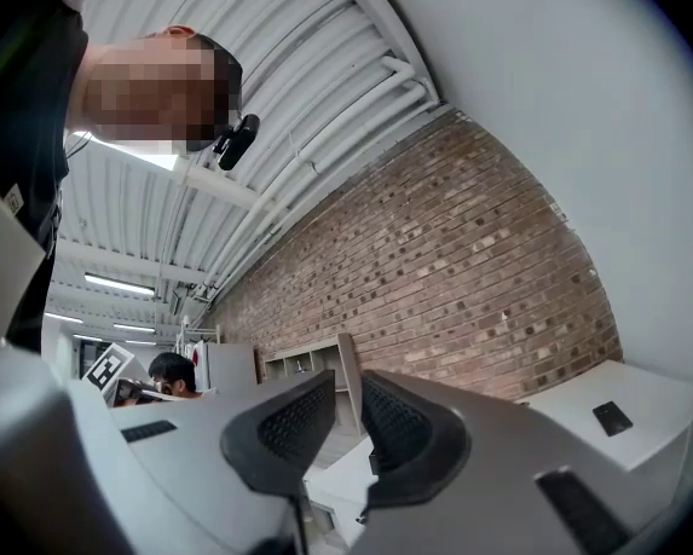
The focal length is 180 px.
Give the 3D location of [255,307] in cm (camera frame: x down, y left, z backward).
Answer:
(35.8, 108.2, -203.3)

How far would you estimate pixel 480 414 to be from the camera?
4.7 cm

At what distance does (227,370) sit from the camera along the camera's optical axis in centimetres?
146.1

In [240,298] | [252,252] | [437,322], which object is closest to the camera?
[437,322]

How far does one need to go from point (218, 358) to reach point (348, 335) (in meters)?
1.335

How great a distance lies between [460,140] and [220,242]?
9.432 feet

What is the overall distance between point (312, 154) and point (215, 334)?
3034 millimetres

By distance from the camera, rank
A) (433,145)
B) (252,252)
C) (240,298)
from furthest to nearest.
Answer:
(240,298) > (252,252) > (433,145)

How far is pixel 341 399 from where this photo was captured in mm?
1083

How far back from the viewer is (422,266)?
0.971 meters

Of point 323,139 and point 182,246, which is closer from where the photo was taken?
point 323,139

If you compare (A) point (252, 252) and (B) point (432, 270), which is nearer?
(B) point (432, 270)

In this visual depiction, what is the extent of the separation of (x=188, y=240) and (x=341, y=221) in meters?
2.235

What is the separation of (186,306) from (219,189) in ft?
9.781

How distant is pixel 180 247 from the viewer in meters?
2.098

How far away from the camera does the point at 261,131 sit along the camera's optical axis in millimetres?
1238

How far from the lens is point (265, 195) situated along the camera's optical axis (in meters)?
1.434

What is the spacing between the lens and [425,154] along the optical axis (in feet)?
3.554

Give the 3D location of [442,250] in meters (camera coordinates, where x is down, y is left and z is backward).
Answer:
(-0.145, -0.514, -0.921)

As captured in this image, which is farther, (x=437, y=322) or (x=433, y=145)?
(x=433, y=145)

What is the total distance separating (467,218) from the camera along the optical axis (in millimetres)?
861

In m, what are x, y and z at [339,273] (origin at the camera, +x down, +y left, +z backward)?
(-0.027, 0.053, -1.333)

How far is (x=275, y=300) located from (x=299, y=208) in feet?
3.107
